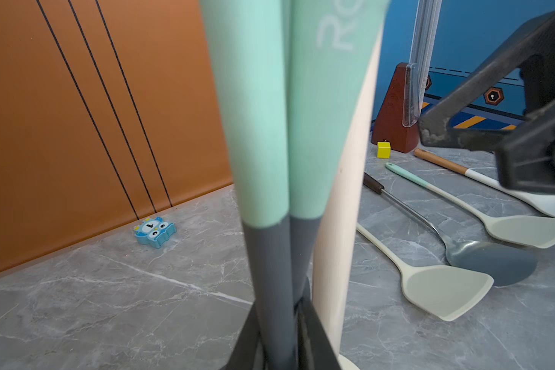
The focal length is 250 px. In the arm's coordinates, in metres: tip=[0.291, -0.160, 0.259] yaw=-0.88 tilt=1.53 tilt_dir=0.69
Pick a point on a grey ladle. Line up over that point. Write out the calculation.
Grey ladle: pixel (506, 263)
Where the gripper would land: below the picture
Gap right in the picture ≈ 0.301 m
Gap up in the picture ≈ 0.192 m
Picture right, in the arm's axes = (cos(yaw), sin(yaw)) = (cos(-0.88), sin(-0.88)) = (0.637, -0.771)
Picture up, in the arm's axes = (-sin(yaw), cos(yaw)) = (0.771, 0.637)
Move = gap right × picture right + gap up × picture up = 0.301 × (0.637, -0.771) + 0.192 × (0.771, 0.637) = (0.340, -0.110) m
New position = tip + move = (0.291, -0.160) + (0.340, -0.110) = (0.631, -0.270) m
Length of the move = √(0.340² + (-0.110)²) = 0.357 m
Already lined up (within 0.02 m)? 0.357 ≥ 0.02, so no
